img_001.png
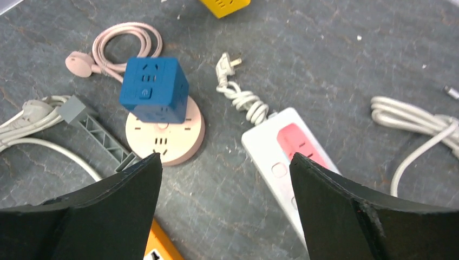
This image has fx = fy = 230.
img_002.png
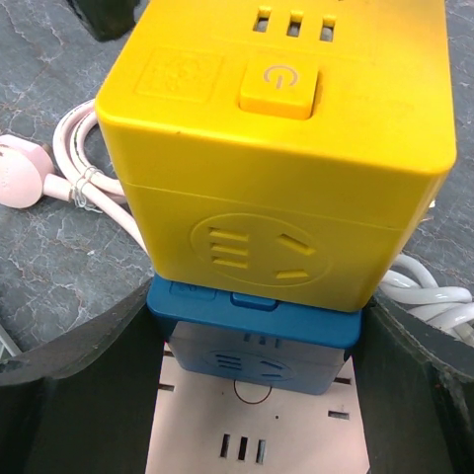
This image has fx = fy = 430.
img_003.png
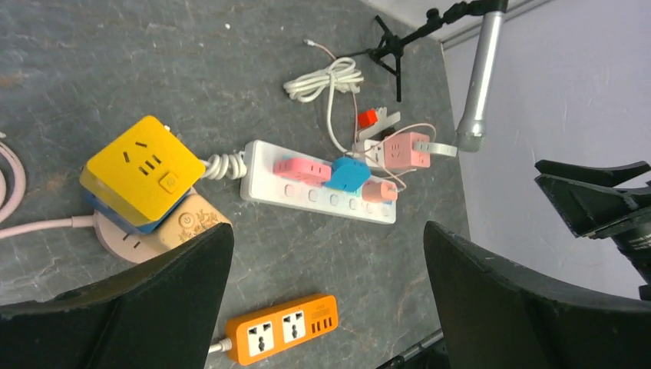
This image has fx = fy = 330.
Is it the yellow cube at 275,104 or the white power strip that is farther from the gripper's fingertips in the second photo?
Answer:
the yellow cube
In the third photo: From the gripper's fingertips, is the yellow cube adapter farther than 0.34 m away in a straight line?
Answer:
nope
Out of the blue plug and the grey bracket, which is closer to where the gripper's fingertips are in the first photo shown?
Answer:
the blue plug
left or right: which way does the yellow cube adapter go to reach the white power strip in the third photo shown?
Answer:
right
